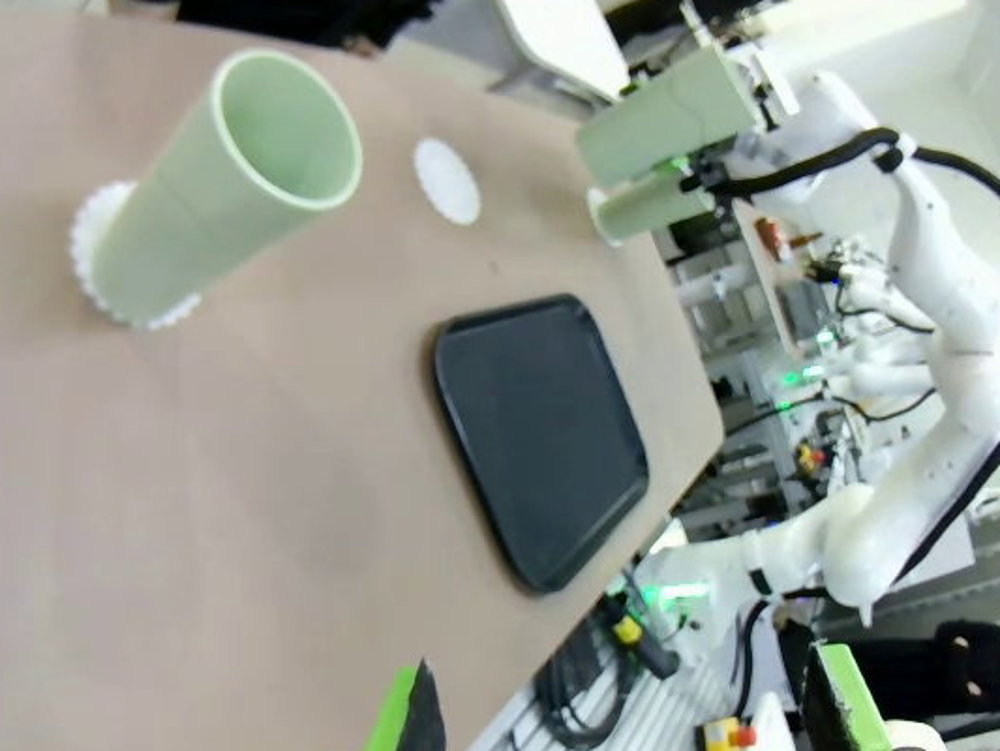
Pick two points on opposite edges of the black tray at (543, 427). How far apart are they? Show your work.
Real size ≈ 26.2 cm
Edge pixels: (497, 310), (593, 552)
Apparent size = √((593 - 497)² + (552 - 310)²) = 260 px
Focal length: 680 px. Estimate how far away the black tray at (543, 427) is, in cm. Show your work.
Depth = focal length × real size / apparent size = 680 × 26.2 / 260 = 68.5 cm
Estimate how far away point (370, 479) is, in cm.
47.3
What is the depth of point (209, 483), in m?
0.359
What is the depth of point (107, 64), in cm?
33.7
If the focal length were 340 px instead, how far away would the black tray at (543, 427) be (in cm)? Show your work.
Depth = focal length × real size / apparent size = 340 × 26.2 / 260 = 34.3 cm
